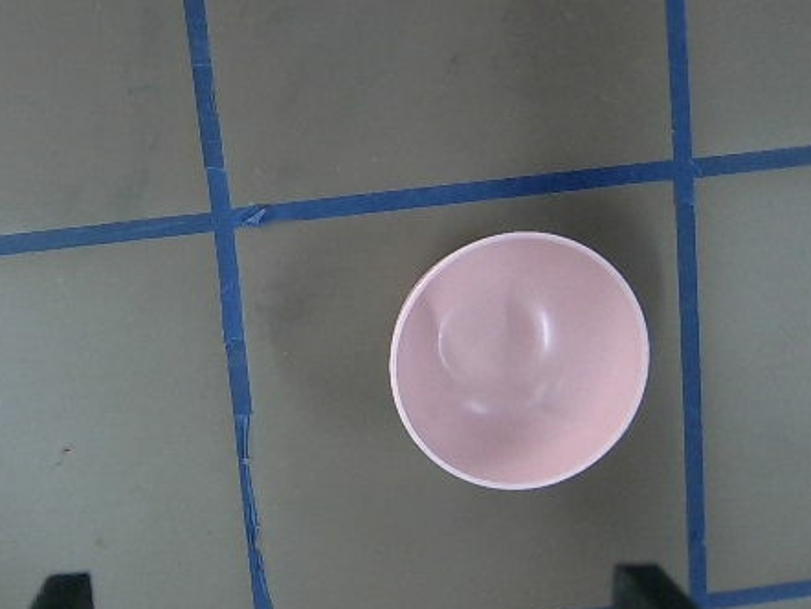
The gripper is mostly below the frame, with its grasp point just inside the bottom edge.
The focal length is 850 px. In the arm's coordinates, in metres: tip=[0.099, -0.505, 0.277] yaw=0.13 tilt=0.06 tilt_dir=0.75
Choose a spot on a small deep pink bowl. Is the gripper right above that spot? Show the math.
Small deep pink bowl: pixel (520, 347)
Going straight down, the gripper lands at: (286, 358)
Offset right in the picture ≈ 0.120 m
Offset up in the picture ≈ 0.002 m
Picture right, in the arm's axes = (cos(yaw), sin(yaw)) = (cos(0.13), sin(0.13)) = (0.992, 0.130)
Picture up, in the arm's axes = (-sin(yaw), cos(yaw)) = (-0.130, 0.992)
Move = offset right * picture right + offset up * picture up = 0.120 * (0.992, 0.130) + 0.002 * (-0.130, 0.992) = (0.119, 0.018) m
Goal = tip + move = (0.099, -0.505) + (0.119, 0.018) = (0.218, -0.487) m
Length of the move = sqrt(0.119^2 + 0.018^2) = 0.120 m
Lined up (within 0.02 m)? 0.120 >= 0.02, so no
